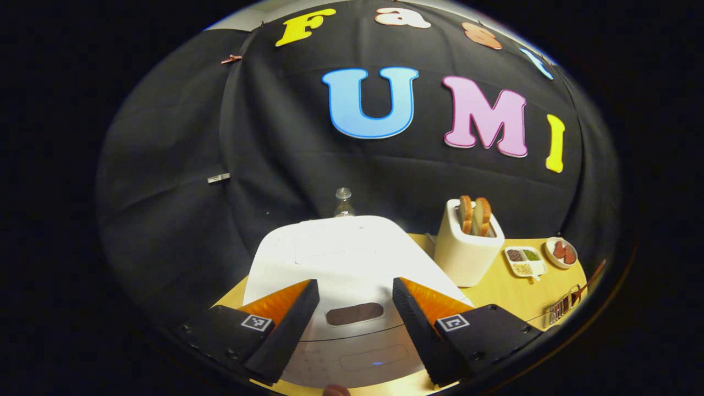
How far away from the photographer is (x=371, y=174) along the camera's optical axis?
1.938 feet

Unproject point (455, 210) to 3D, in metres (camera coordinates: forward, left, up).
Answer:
(0.380, -0.252, -0.025)

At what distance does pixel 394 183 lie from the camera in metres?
0.585

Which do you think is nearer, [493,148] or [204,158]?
[493,148]

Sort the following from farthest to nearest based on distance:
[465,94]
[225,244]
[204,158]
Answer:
1. [225,244]
2. [204,158]
3. [465,94]

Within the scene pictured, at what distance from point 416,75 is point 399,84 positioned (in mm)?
76

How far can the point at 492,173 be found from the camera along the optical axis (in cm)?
47.2

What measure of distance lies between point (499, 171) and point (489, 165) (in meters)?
0.057

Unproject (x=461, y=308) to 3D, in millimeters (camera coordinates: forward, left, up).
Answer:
(77, -71, -80)

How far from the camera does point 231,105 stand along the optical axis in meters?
0.549

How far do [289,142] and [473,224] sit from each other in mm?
658

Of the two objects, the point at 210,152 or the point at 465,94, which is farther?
the point at 210,152

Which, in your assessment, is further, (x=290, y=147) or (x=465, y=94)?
(x=290, y=147)

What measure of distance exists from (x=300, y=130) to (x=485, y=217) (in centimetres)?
64.3

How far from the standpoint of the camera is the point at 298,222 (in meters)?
0.755

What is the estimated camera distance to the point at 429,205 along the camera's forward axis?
584mm

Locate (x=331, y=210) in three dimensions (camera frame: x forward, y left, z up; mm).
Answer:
(684, 81, -40)

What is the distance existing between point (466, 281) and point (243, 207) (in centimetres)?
91.3

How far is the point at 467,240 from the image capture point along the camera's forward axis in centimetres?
27.7

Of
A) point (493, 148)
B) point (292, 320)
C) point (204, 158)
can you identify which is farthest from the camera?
point (204, 158)

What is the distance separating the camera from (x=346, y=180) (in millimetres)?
621

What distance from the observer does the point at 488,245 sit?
0.252m

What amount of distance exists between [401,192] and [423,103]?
1.168 feet
